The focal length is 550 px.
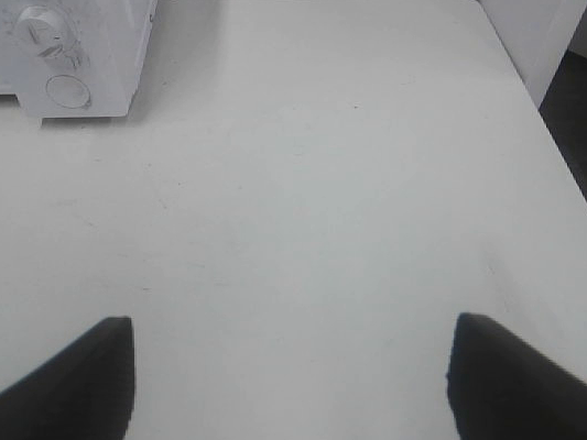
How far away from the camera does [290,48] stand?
0.61 m

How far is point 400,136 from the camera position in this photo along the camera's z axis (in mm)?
523

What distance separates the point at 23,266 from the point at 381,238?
0.28m

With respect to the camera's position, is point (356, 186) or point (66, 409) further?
point (356, 186)

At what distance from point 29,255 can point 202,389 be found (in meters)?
0.18

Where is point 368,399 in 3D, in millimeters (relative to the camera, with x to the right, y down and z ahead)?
(48, 116, 359)

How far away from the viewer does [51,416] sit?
0.266 feet

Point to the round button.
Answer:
[68, 91]

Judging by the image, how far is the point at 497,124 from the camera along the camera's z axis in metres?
0.54

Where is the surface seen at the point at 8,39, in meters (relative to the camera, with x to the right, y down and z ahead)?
(-0.229, -0.145, 0.444)

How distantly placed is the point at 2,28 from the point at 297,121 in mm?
259

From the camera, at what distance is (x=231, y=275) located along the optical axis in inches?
16.48

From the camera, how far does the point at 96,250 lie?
43.3 cm

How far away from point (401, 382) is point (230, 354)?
0.12 meters

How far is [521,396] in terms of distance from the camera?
9.1 cm

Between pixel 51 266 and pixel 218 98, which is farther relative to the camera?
pixel 218 98

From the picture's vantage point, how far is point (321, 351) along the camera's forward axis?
1.245 ft

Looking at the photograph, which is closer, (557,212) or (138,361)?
(138,361)
